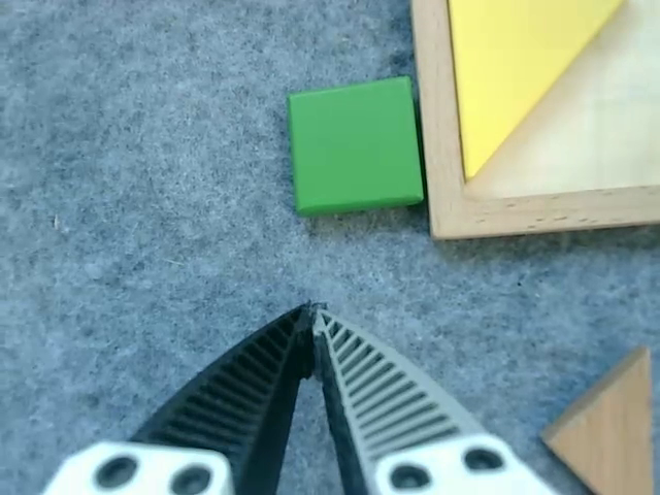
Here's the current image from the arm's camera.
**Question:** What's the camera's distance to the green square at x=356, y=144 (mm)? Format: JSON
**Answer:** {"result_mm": 123}

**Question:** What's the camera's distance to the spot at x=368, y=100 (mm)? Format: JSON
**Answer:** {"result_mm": 124}

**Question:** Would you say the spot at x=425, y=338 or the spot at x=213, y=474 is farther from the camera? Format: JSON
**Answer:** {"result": "spot at x=425, y=338"}

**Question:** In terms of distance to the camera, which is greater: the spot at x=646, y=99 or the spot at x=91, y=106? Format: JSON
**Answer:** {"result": "spot at x=91, y=106"}

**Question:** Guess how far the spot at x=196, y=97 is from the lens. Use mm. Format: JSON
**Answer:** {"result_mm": 141}

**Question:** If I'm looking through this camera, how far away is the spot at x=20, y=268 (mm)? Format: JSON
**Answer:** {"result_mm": 143}

